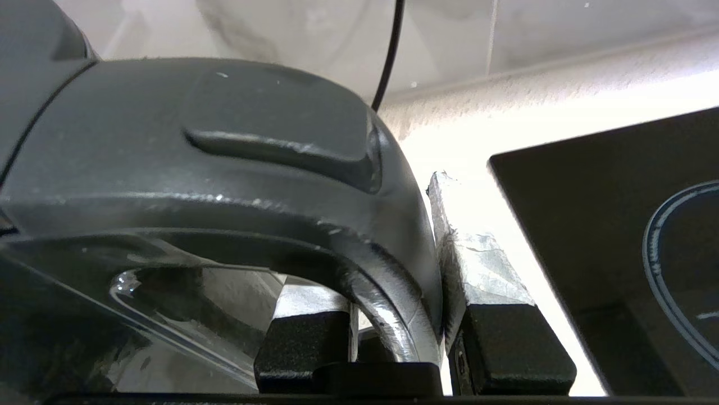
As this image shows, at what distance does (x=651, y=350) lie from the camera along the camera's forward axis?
0.794 ft

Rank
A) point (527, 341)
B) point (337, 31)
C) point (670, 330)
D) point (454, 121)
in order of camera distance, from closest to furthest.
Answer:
1. point (527, 341)
2. point (670, 330)
3. point (337, 31)
4. point (454, 121)

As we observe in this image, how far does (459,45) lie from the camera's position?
334 mm

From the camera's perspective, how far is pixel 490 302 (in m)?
0.079

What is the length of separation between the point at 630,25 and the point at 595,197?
0.170 m

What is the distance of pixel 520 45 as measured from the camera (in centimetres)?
34.3

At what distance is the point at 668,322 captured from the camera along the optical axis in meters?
0.251

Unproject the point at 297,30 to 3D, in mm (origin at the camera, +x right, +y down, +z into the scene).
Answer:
(-52, -147, 304)

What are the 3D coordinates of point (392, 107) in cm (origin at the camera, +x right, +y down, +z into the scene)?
(3.4, -10.2, 37.5)

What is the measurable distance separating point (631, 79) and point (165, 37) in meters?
0.449

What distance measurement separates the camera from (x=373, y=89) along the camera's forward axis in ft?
1.166

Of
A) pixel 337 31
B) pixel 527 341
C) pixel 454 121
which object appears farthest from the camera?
pixel 454 121

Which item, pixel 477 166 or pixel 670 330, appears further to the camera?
pixel 477 166

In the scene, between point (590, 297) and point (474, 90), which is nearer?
point (590, 297)

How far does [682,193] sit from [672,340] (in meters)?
0.140

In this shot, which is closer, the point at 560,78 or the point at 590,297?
the point at 590,297

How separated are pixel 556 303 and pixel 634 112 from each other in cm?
24.5

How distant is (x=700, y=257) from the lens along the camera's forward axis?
0.275 metres

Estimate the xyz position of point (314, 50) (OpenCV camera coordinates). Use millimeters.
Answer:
(-40, -136, 319)

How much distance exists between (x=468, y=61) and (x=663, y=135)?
20.5cm

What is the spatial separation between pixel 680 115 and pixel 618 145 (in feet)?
0.254

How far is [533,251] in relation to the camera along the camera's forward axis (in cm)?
30.3

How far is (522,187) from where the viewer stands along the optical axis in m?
0.345
